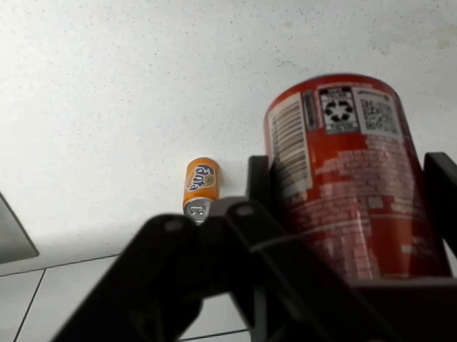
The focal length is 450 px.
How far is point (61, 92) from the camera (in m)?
0.685
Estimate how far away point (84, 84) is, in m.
0.680
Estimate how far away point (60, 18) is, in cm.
62.4
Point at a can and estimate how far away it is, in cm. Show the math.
Pixel: (200, 189)
Endpoints: (184, 188), (218, 191)
Size in the image = √((218 - 184)² + (191 - 188)²) = 34 px
Real size ≈ 5.3 cm
Distance = focal length · real size / size in the image = 450 · 5.3 / 34 = 70.1 cm
